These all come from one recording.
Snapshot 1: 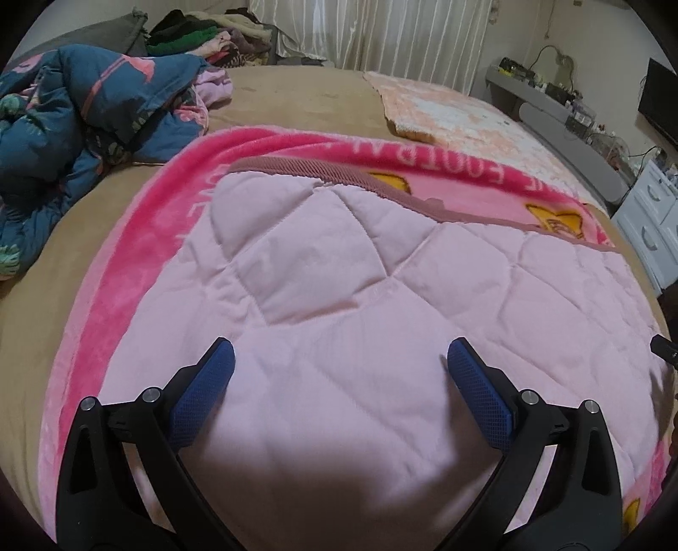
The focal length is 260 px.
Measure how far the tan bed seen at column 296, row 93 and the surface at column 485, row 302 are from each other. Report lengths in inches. 31.7 in
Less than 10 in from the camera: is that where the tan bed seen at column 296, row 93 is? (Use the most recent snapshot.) No
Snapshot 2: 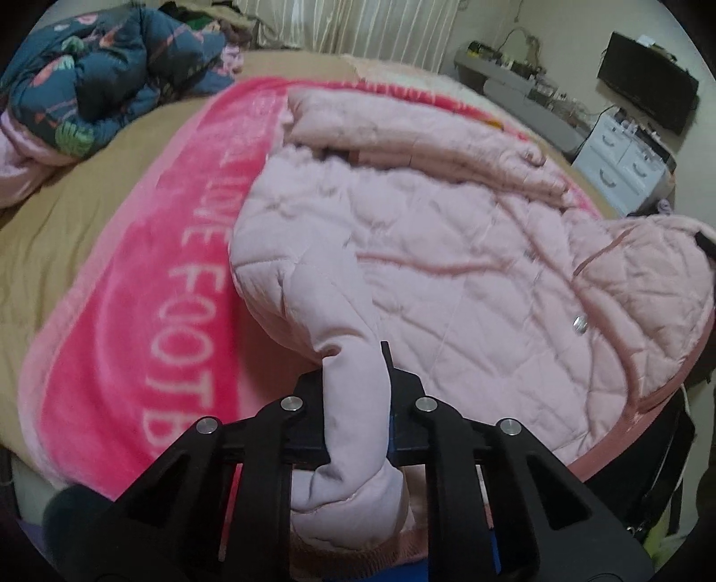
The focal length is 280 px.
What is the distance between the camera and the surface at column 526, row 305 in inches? 8.0 in
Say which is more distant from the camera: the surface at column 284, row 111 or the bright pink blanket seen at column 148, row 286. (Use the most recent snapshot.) The surface at column 284, row 111
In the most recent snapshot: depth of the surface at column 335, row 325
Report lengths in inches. 3.8 in
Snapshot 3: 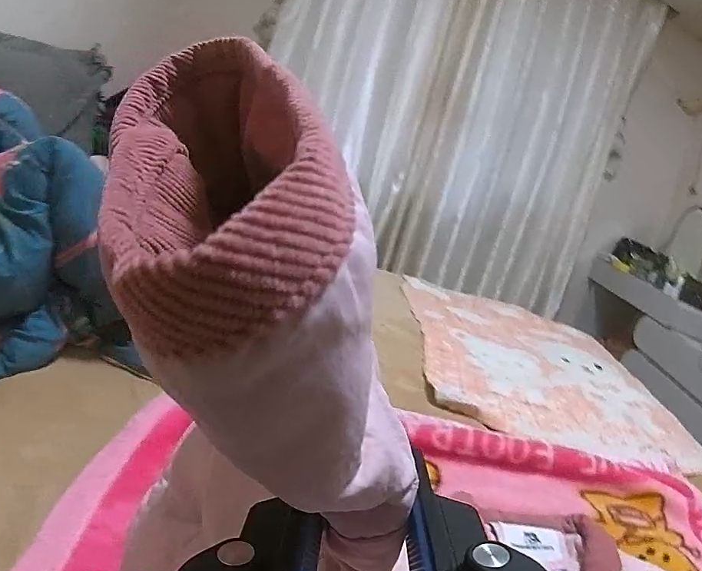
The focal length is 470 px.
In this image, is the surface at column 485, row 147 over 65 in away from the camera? Yes
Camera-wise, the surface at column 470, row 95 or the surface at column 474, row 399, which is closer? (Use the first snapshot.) The surface at column 474, row 399
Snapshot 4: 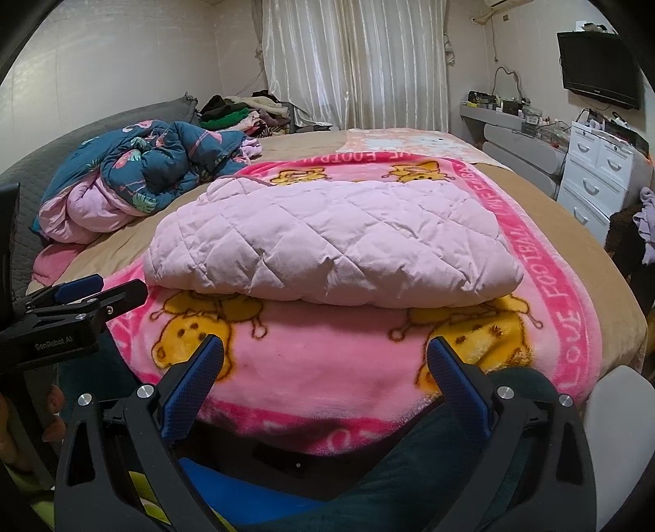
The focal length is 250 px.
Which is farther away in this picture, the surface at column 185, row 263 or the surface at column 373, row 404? The surface at column 185, row 263
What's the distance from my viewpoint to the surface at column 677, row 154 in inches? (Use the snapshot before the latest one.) 99.9 in
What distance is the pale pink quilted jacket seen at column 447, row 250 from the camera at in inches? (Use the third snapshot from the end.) 8.9 in
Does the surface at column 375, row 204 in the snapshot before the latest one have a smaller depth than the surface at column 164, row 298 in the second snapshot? No
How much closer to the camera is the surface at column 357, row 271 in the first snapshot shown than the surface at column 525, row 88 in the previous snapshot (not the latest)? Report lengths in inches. 92.1 in
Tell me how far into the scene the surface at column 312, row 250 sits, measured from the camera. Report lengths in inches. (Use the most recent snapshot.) 11.2 in
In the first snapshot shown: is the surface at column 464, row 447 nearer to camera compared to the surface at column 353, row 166 Yes
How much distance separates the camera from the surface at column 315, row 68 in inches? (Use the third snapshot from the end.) 32.9 in
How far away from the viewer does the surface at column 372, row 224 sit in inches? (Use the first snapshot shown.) 6.0 in
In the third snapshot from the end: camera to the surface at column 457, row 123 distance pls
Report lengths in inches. 13.8 in
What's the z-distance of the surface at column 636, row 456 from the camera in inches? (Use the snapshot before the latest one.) 29.7 in
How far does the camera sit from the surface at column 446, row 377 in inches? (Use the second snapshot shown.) 5.9 in
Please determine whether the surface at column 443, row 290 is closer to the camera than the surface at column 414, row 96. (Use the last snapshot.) Yes
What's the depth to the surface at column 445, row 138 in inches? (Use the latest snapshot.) 51.4 in
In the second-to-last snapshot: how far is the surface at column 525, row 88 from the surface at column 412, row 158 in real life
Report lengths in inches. 32.0 in
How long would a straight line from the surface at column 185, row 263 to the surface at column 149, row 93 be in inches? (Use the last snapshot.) 89.7 in
